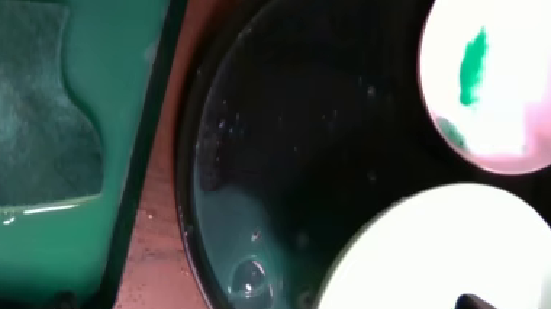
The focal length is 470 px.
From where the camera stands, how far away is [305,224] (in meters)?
0.35

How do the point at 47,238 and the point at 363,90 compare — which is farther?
the point at 363,90

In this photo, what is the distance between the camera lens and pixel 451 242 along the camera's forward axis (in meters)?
0.28

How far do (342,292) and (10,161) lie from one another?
0.623 ft

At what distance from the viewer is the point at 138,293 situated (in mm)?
304

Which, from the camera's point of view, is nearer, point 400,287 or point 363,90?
point 400,287

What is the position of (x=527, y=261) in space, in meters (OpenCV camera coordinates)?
(0.164, 0.070, 0.308)

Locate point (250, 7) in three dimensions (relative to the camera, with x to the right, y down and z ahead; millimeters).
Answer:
(-18, -102, 326)

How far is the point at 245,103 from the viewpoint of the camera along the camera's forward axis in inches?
12.95

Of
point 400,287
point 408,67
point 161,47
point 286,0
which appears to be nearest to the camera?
point 400,287

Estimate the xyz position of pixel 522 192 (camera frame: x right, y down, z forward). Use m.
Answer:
(0.223, 0.034, 0.427)

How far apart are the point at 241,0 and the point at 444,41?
0.17 m

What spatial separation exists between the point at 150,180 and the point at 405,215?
0.16 metres

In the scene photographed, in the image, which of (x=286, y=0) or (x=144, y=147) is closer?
(x=144, y=147)

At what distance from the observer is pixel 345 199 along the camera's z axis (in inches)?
14.14

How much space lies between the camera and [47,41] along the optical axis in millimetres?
273

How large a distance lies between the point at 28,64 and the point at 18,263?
116 mm

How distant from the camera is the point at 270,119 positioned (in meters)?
0.34

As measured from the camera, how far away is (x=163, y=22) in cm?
30.6

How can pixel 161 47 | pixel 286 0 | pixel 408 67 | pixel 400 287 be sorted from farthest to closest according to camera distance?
1. pixel 408 67
2. pixel 286 0
3. pixel 161 47
4. pixel 400 287

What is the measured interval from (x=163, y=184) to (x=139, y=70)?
7.6 cm

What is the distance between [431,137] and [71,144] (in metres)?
0.27

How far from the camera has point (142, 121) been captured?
299 mm
